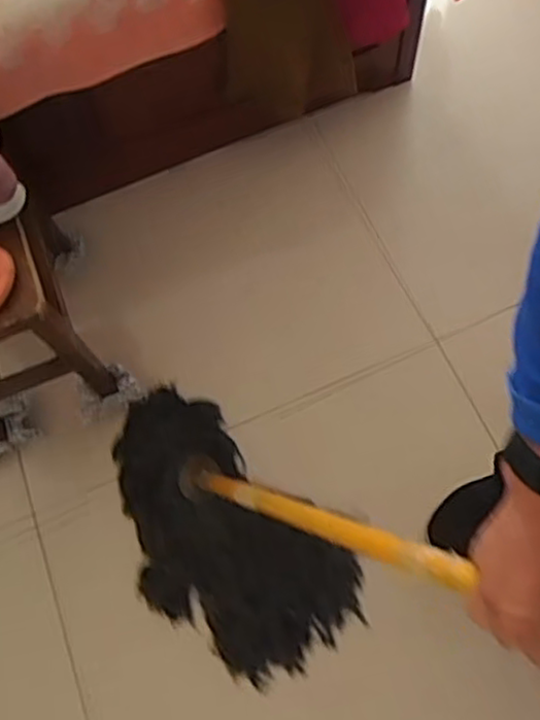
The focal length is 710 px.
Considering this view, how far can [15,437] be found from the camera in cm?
129.3

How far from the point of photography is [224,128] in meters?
1.438

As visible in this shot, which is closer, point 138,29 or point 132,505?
point 138,29

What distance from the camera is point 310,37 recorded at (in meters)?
1.216

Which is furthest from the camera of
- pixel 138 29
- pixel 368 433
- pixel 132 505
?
pixel 368 433

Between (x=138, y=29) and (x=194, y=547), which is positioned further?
(x=194, y=547)

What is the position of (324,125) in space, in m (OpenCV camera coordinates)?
(0.140, -0.610, 1.756)

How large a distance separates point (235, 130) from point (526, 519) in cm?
116.1

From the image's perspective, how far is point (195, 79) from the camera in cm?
122.9

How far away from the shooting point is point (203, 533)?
1.248m

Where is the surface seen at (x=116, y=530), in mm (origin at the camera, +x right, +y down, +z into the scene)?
(-289, 310, 1383)

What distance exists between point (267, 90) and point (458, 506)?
83.0cm

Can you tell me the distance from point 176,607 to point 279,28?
38.89 inches

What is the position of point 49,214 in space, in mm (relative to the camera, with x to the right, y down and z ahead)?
(-460, -307, 1430)

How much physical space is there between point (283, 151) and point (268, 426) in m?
0.767

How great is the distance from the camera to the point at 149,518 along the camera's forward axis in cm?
123.0

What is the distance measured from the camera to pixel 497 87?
1.876 meters

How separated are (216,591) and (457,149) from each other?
4.509 ft

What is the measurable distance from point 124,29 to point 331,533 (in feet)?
2.578

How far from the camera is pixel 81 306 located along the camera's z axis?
1.650m

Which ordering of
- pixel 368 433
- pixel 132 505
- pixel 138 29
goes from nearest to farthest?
1. pixel 138 29
2. pixel 132 505
3. pixel 368 433

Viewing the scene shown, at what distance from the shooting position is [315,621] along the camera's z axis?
3.931ft

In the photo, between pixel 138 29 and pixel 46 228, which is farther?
pixel 46 228
